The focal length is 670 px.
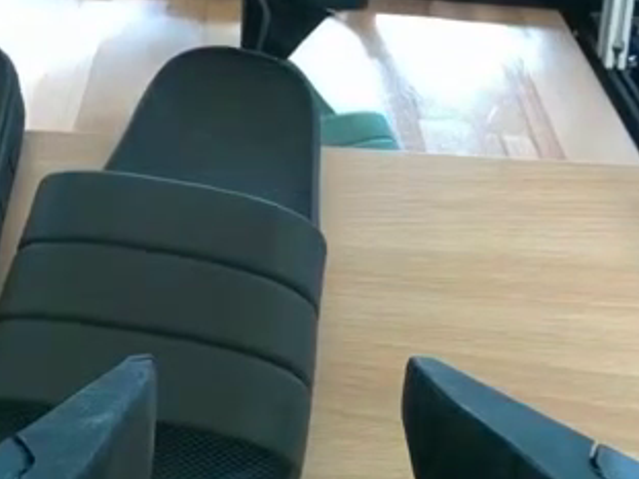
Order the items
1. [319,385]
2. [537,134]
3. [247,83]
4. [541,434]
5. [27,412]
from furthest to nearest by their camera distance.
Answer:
[537,134] → [247,83] → [319,385] → [27,412] → [541,434]

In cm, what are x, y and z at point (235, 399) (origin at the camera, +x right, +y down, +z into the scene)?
(-2.1, 4.0, 16.3)

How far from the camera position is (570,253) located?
0.943 ft

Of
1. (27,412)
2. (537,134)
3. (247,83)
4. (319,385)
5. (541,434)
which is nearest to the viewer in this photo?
(541,434)

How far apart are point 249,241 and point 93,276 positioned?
43mm

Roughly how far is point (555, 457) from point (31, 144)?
26.4cm

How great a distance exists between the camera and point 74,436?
0.071 m

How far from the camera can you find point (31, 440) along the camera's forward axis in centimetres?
7.0

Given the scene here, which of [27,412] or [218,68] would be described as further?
[218,68]

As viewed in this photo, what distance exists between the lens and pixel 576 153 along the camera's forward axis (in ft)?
1.954

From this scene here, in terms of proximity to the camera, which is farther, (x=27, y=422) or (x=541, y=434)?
(x=27, y=422)

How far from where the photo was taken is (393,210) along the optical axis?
28.7 centimetres

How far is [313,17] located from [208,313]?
15.13 inches

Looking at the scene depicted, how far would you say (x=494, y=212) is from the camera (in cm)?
29.6

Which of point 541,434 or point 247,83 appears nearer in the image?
point 541,434

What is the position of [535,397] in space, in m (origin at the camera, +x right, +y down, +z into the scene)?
(0.072, 0.054, 0.237)

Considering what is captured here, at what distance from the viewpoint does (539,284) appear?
27.3cm

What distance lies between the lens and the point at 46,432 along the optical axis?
7.2cm

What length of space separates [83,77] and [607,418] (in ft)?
1.568

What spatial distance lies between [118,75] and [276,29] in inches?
5.93

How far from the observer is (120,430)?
7.5 cm

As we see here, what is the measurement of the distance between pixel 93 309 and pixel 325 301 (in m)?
0.104

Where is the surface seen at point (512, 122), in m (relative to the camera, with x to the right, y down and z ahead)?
(0.163, -0.100, 0.611)
